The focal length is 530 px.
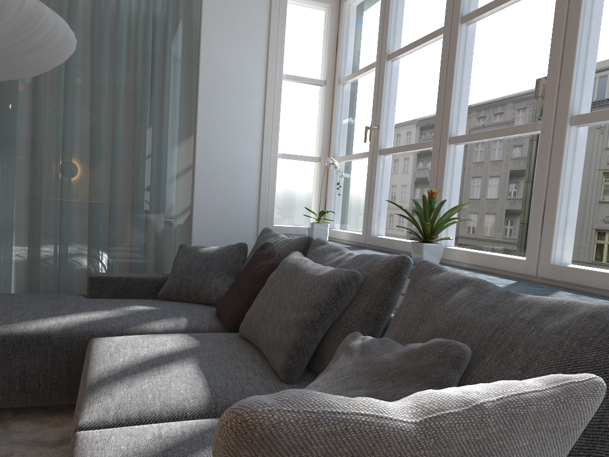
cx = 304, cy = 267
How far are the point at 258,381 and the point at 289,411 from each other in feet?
4.19

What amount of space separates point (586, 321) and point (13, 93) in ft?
10.6

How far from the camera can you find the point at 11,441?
2098 mm

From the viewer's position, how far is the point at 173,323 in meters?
2.50

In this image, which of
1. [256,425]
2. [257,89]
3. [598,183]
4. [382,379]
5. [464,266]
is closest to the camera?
[256,425]

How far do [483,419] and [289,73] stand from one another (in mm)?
31329

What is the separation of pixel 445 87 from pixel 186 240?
6.24 feet

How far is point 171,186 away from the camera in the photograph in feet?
11.2

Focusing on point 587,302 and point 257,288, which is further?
point 257,288

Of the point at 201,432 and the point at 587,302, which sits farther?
the point at 201,432

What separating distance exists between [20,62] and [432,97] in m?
26.2

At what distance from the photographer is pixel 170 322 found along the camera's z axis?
2500 mm

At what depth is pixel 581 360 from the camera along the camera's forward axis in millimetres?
945

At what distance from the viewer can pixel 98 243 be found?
3.32 metres

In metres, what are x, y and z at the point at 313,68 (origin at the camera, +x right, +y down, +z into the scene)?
(0.49, -11.46, 30.17)

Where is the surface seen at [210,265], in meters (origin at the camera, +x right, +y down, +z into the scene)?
(-0.54, -0.01, 3.02)

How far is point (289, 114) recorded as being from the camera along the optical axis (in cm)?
3039

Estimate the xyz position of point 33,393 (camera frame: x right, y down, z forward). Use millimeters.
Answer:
(-1150, 530, 2232)

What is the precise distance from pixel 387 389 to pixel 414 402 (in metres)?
0.61

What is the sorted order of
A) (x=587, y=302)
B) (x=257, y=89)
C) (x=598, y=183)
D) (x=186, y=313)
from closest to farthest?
(x=587, y=302) < (x=186, y=313) < (x=257, y=89) < (x=598, y=183)

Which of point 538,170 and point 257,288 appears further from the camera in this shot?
point 257,288

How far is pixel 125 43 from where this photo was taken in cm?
323

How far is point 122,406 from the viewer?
150 centimetres
